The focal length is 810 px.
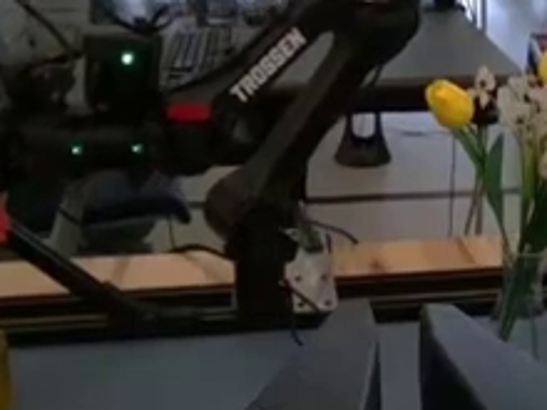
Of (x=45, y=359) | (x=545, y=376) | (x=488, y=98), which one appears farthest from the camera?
(x=45, y=359)

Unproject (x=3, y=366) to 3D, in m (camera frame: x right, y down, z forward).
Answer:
(-0.250, 0.150, 0.767)

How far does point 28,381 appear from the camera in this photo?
828 mm

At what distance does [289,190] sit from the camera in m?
0.841

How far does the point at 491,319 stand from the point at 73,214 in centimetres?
110.6

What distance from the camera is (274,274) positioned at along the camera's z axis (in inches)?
34.44

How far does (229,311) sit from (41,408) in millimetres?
221

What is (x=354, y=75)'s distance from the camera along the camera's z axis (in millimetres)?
830

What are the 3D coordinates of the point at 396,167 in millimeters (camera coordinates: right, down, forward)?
(507, -152, 3282)

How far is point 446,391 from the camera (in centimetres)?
8.9

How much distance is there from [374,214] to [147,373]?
7.069 feet

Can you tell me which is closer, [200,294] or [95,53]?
[95,53]

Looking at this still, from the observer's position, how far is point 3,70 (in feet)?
2.328

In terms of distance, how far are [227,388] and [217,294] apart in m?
0.163

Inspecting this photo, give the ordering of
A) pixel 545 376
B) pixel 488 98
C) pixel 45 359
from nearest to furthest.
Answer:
pixel 545 376
pixel 488 98
pixel 45 359

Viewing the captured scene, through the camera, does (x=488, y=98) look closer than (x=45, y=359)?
Yes

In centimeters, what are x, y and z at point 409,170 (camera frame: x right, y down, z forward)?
(55.2, -14.1, 325.0)

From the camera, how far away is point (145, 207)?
1.855 meters

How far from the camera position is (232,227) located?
83.0 centimetres

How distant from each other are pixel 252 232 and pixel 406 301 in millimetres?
199

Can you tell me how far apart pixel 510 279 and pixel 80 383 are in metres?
0.436

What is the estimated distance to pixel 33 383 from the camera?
32.42 inches

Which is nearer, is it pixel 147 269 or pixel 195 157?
pixel 195 157
